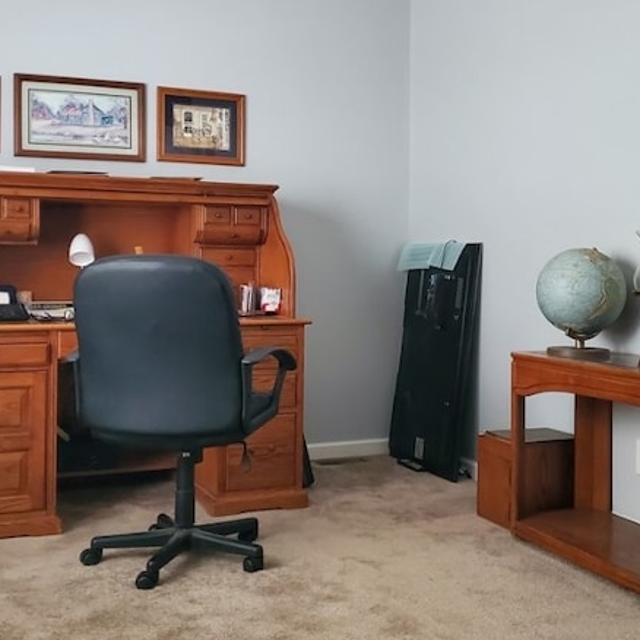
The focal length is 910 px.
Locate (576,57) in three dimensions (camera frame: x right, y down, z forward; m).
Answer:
(1.01, -1.03, 3.51)

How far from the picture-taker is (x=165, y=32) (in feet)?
13.6

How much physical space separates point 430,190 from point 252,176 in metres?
0.90

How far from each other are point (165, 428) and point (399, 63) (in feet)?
8.60

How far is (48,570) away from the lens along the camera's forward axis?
9.73 feet

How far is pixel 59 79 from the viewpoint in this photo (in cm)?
396

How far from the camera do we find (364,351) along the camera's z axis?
4.68 meters

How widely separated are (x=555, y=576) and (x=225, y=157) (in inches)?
96.1

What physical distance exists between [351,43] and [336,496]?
224 centimetres

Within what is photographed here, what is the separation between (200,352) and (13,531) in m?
1.11

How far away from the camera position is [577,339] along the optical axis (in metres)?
3.23

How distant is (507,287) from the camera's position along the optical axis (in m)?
3.98

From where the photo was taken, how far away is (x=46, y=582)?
2.86 meters

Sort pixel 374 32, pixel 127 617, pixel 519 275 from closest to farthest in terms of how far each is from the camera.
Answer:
pixel 127 617 < pixel 519 275 < pixel 374 32

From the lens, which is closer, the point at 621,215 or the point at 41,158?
the point at 621,215

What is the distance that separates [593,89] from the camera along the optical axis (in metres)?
3.41

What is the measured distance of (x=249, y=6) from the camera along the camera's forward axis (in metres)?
4.31

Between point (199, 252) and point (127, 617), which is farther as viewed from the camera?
point (199, 252)

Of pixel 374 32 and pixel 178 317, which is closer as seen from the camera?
pixel 178 317

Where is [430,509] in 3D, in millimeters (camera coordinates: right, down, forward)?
(443, 755, 3674)

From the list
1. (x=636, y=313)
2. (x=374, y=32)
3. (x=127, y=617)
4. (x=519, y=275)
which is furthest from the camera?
(x=374, y=32)

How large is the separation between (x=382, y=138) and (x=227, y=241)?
109 cm

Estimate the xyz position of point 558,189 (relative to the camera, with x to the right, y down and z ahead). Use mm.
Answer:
(967, -529, 3628)
